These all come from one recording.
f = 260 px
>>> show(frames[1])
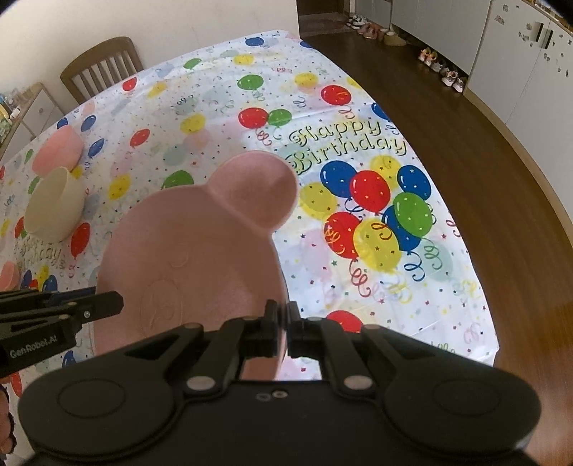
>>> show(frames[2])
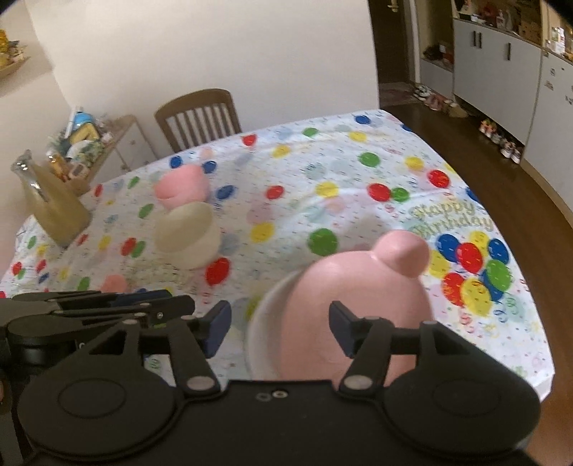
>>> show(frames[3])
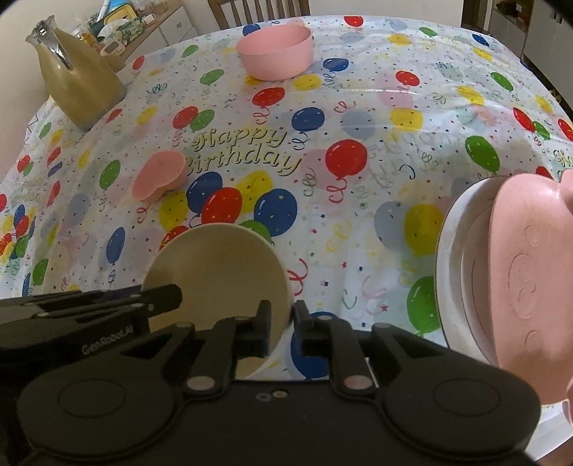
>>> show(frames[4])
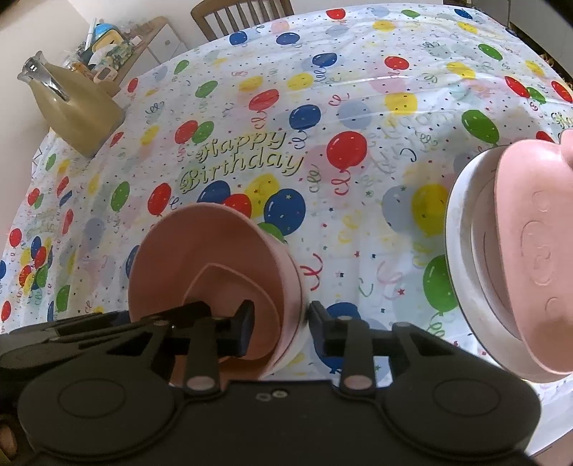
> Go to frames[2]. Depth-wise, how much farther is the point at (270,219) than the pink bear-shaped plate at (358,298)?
It's 147 millimeters farther away.
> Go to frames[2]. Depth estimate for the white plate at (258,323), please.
I'd say 303 millimeters.
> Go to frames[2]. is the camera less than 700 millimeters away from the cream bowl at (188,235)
Yes.
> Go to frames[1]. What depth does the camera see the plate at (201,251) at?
Maybe 187 millimeters.
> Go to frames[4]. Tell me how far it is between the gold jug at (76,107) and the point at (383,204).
About 577 millimeters.
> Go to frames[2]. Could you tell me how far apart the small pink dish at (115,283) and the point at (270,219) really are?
About 305 millimeters apart.
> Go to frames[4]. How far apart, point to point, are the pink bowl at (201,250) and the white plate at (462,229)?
They're about 189 millimeters apart.
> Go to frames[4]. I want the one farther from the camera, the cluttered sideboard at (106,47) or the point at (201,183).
I'd go with the cluttered sideboard at (106,47).
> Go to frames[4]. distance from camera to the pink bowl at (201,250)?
About 163 millimeters from the camera.
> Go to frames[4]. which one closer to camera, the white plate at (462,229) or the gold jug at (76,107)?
Closer: the white plate
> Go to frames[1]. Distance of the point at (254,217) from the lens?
Estimated at 179 millimeters.
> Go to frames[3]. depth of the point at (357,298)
Looks like 203 millimeters.
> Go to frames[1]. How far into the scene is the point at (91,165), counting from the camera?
Roughly 358 millimeters from the viewpoint.
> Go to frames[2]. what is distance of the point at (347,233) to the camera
The depth is 394 millimeters.
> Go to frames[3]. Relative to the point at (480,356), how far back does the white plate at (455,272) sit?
The white plate at (455,272) sits 35 millimeters further back.
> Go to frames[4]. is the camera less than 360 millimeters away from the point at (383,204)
Yes.
